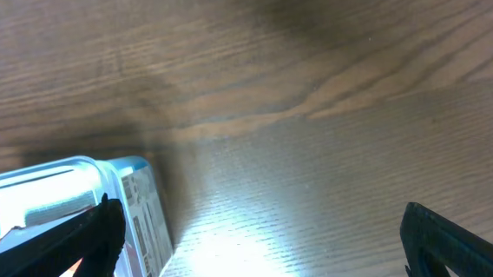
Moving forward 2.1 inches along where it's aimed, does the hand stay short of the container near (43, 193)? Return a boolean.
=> true
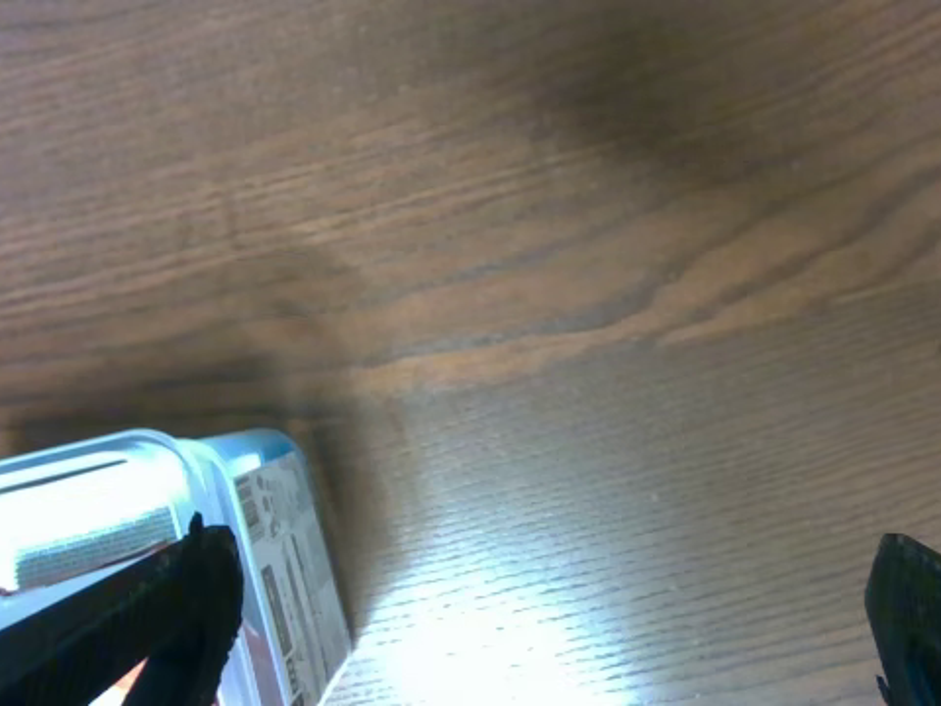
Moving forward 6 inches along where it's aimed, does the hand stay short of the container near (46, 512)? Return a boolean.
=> false
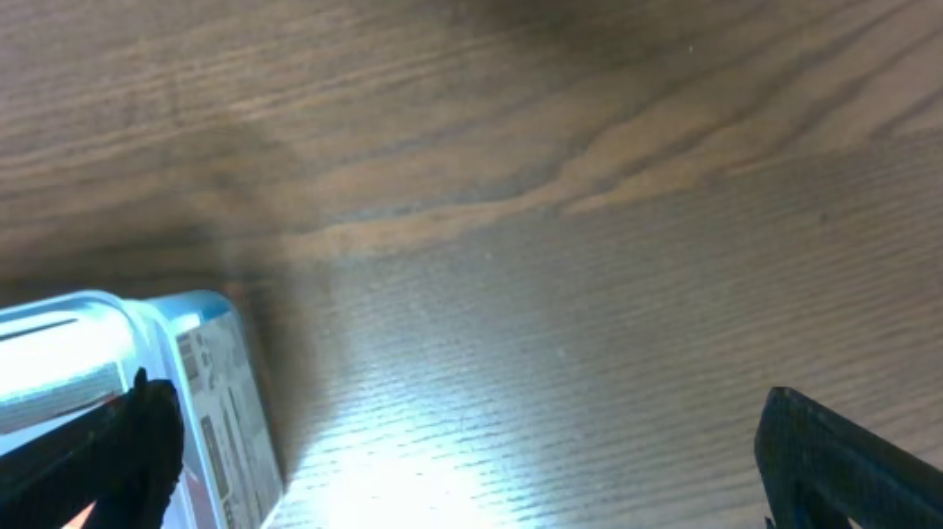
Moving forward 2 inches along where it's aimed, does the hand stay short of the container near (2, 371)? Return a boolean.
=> true
